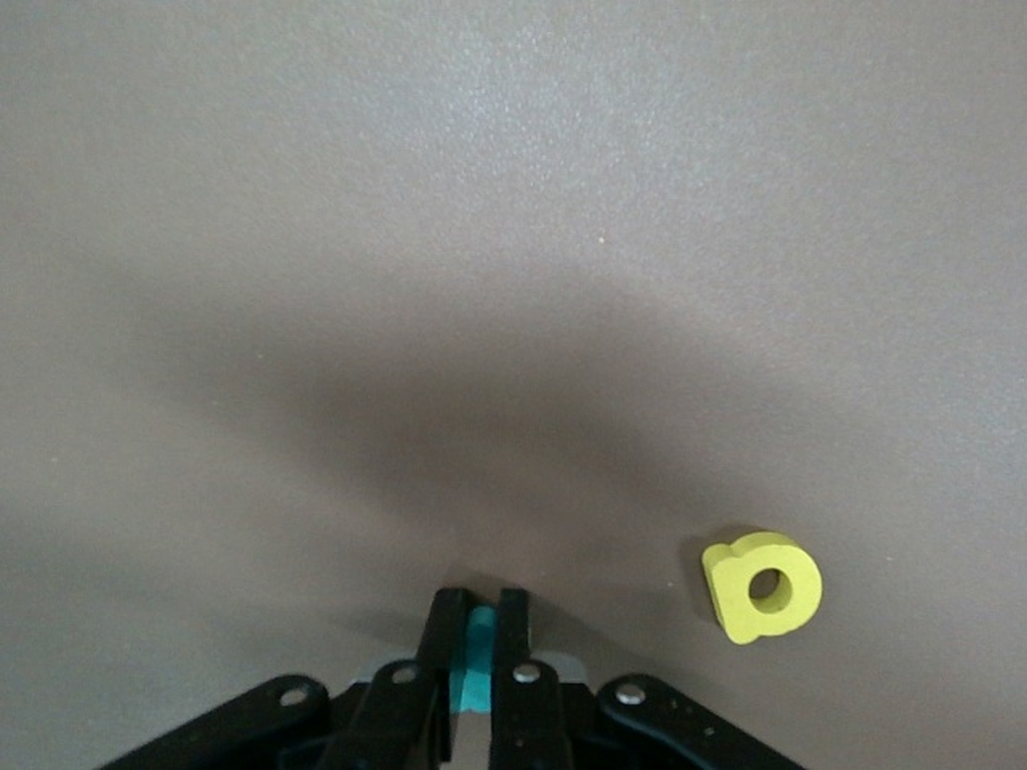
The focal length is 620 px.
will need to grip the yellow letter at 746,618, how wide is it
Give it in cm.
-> 2.6 cm
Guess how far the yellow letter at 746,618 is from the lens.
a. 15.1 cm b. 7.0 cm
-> a.
